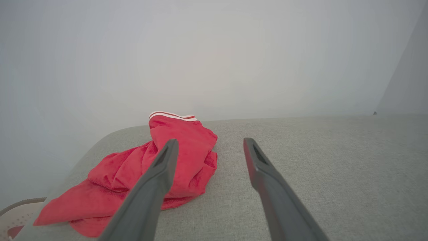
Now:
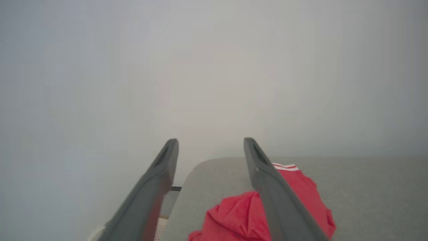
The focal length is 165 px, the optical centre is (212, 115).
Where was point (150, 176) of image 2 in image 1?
on the gripper
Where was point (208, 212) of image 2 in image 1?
[88, 173]
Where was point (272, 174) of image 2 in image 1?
on the gripper
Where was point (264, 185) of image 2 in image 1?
on the gripper
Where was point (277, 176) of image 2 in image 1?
on the gripper
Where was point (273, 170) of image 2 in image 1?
on the gripper
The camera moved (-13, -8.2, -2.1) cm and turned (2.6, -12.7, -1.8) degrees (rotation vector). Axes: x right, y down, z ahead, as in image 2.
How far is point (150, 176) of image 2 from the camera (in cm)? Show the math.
Same point in image 1: it moves with the camera, so can't triangulate
Depth: about 7.5 cm
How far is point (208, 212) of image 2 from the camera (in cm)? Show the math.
Same point in image 1: (88, 173)
Lens distortion: small
Without the rotation = (88, 173) rotated by (-2.6, 12.7, 1.8) degrees = (135, 171)
Disparity in x = 135 - 208 = -73 px
Pixels from centre = 135 - 212 = -77 px
Depth = (focal length * move right - pixels from centre * move ahead) / disparity = (165 * (-13) - (-77) * (-2.1)) / (-73) = (-2145 - 161.7) / (-73) = -2306.7 / (-73) = 31.6 cm
